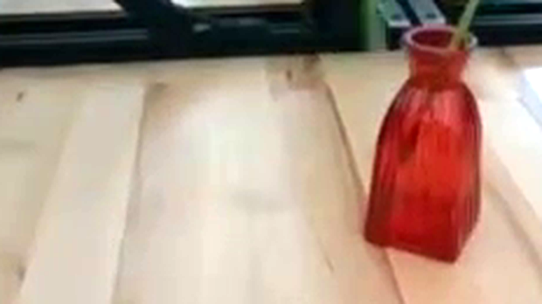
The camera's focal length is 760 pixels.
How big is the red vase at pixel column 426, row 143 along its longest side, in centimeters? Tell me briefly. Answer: Maybe 11.5 centimeters.
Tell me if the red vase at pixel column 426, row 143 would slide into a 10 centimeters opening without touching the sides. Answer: yes
